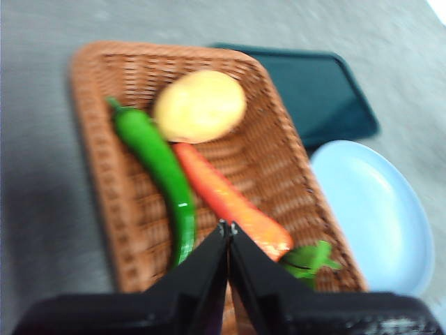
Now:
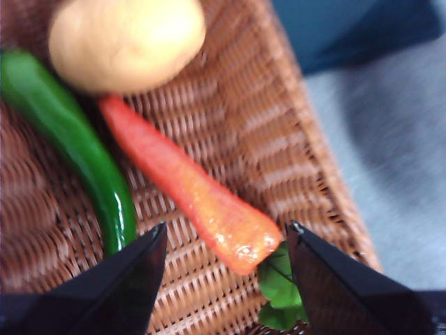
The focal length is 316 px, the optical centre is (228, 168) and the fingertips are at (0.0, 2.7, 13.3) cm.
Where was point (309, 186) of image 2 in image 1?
[309, 211]
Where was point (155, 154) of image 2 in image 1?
[213, 180]
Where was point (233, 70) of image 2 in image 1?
[254, 138]
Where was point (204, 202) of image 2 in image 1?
[244, 213]
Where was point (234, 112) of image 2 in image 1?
[253, 164]
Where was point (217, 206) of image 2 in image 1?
[253, 216]
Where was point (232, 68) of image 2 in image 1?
[253, 136]
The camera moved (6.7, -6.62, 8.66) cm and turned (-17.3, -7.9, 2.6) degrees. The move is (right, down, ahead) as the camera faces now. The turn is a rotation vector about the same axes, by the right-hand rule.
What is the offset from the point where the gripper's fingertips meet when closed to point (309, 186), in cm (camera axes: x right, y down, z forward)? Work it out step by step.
In image 1: (309, 211)
Lens distortion: small
With the camera's turn undone = (309, 211) rotated by (17.3, 7.9, -2.6) degrees = (358, 109)
Shift in y = 109 - 186 = -77 px
Pixels from centre = 109 - 168 = -59 px
Depth = (focal length * move down - pixels from centre * move ahead) / shift = (316 * (-6.62) - (-59) * 8.66) / (-77) = (-2091.92 - (-510.94)) / (-77) = -1580.98 / (-77) = 20.5 cm
Right of the camera = (x - centre x) * depth / focal length = (309 - 228) * 20.5 / 316 = 5.3 cm
Down from the camera = (y - centre y) * depth / focal length = (186 - 168) * 20.5 / 316 = 1.2 cm
From the fingertips = (right, down, depth) - fingertips = (5.3, 1.2, 20.5) - (0.0, 2.7, 13.3) = (5.3, -1.5, 7.2) cm
Between the fingers? no
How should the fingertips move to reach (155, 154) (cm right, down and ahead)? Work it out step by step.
In image 1: (213, 180)
Lens distortion: small
With the camera's turn undone = (213, 180) rotated by (17.3, 7.9, -2.6) degrees = (256, 82)
Shift in x = 256 - 155 = 101 px
Pixels from centre = 256 - 228 = 28 px
Depth = (focal length * move right - pixels from centre * move ahead) / shift = (316 * 6.7 - 28 * 8.66) / 101 = (2117.2 - 242.48) / 101 = 1874.72 / 101 = 18.6 cm
Right of the camera = (x - centre x) * depth / focal length = (155 - 228) * 18.6 / 316 = -4.3 cm
Down from the camera = (y - centre y) * depth / focal length = (154 - 168) * 18.6 / 316 = -0.8 cm
From the fingertips = (right, down, depth) - fingertips = (-4.3, -0.8, 18.6) - (0.0, 2.7, 13.3) = (-4.3, -3.5, 5.3) cm
Between the fingers? no
